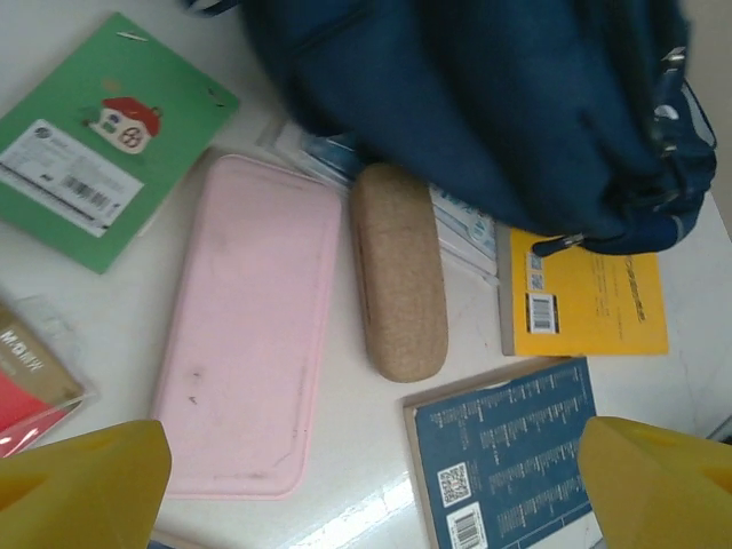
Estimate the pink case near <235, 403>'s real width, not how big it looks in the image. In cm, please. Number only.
8.8
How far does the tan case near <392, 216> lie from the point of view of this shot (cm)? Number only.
31.5
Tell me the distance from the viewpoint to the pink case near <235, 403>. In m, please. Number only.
0.254
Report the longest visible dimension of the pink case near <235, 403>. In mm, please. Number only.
199
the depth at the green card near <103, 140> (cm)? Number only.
26.4
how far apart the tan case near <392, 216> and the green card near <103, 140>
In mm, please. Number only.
186
